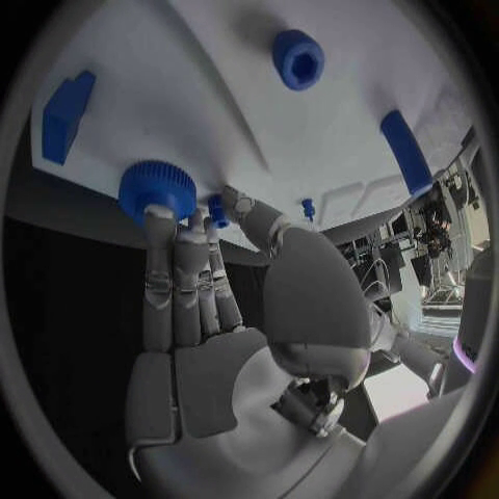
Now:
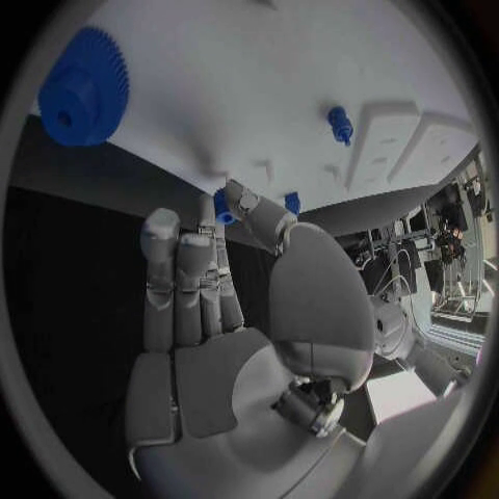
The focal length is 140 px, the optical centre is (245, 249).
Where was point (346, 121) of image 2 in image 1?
[312, 206]
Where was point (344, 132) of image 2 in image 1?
[310, 213]
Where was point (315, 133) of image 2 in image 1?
[294, 209]
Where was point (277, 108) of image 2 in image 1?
[272, 203]
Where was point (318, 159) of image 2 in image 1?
[297, 217]
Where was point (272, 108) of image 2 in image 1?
[270, 204]
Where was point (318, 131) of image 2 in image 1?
[296, 207]
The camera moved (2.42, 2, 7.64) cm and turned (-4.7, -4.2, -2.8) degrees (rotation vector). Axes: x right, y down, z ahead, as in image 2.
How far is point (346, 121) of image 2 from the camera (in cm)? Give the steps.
Match in image 1: (312, 206)
Lens distortion: too large to triangulate
Depth ~ 6.2 cm
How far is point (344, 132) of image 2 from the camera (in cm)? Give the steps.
Match in image 1: (310, 213)
Lens distortion: too large to triangulate
Depth ~ 6.5 cm
